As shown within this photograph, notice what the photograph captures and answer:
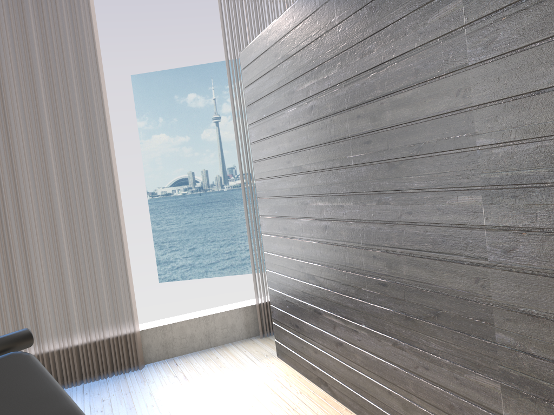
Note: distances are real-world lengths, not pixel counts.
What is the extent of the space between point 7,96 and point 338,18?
2.29m

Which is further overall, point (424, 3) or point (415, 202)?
point (415, 202)

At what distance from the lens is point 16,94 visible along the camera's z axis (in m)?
3.16

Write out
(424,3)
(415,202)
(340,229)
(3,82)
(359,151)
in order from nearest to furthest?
(424,3) < (415,202) < (359,151) < (340,229) < (3,82)

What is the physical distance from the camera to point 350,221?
2265mm

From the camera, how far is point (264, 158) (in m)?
3.13

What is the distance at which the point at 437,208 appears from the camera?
1.71 m

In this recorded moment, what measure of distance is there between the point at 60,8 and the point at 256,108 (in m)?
1.53

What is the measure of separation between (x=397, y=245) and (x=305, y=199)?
2.64 ft

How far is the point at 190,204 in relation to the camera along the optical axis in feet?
110

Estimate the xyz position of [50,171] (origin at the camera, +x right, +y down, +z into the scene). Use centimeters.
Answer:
(-154, -25, 326)

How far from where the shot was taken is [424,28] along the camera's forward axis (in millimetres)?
1648

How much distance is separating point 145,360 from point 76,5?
102 inches

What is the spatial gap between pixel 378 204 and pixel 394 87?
19.3 inches

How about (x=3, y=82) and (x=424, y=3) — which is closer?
(x=424, y=3)

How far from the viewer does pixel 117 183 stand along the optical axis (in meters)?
3.43

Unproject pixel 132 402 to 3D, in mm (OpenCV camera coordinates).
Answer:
(-884, 1194, 2930)

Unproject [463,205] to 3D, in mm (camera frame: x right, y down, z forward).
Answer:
(621, -6, 1593)

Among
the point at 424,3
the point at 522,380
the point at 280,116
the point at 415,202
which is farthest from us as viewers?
the point at 280,116

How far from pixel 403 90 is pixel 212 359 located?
8.17 feet

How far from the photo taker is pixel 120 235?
3.42 m

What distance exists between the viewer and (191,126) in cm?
3308

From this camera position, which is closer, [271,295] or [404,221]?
[404,221]
